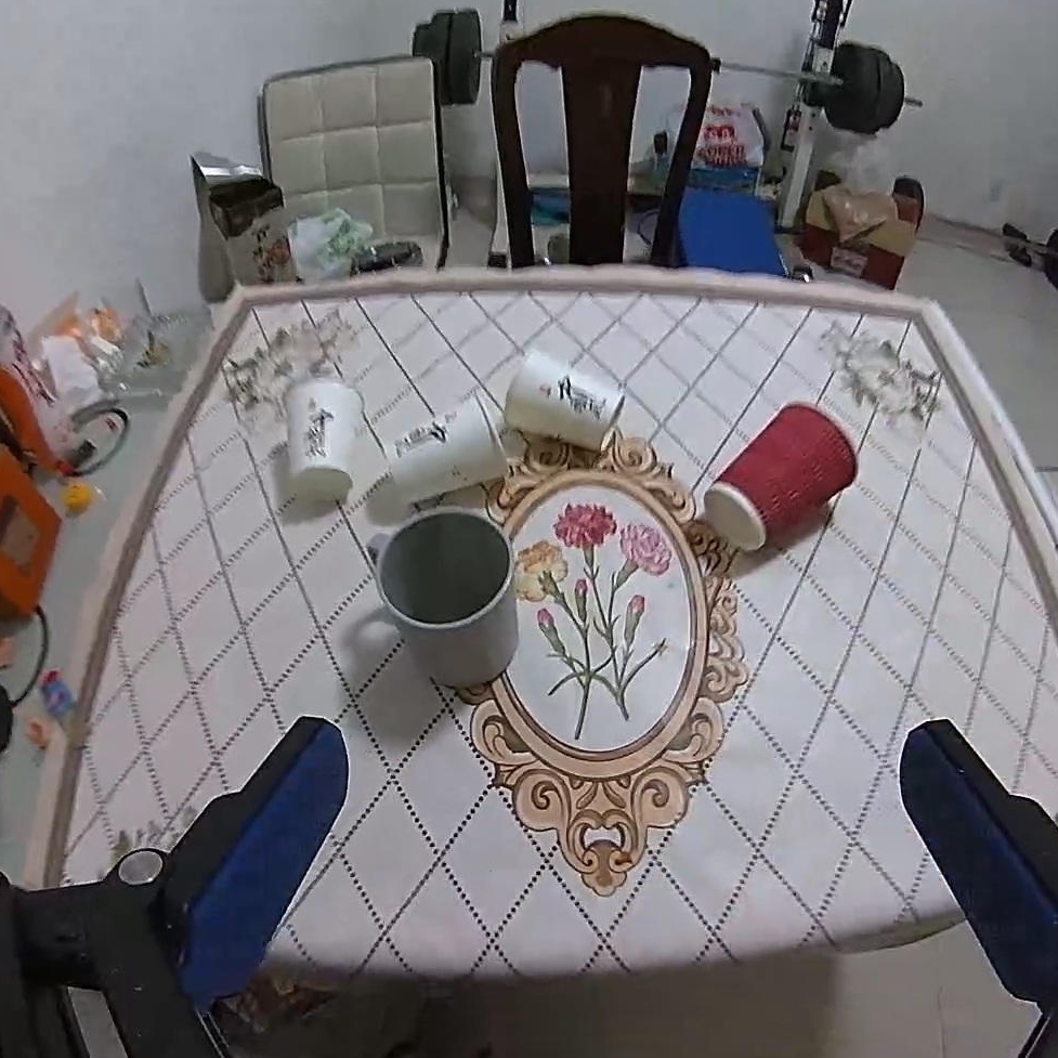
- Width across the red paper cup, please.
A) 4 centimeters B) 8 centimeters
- B
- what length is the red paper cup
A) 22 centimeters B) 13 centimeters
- B
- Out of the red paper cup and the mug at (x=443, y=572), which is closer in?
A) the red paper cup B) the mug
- B
